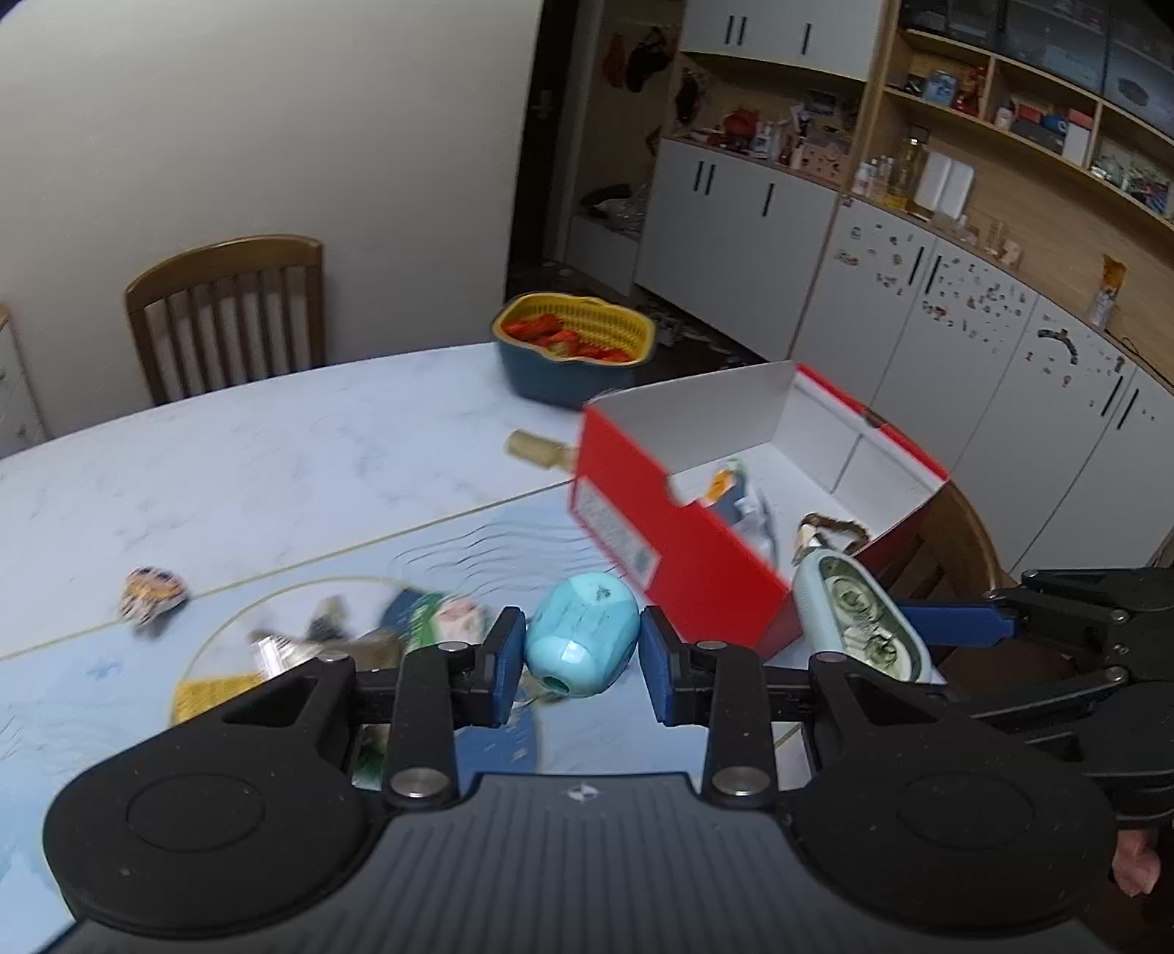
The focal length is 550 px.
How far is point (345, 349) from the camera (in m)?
1.262
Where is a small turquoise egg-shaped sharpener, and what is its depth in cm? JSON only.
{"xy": [580, 637], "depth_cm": 13.7}
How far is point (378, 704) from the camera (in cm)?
9.1
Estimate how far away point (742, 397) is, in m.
0.520
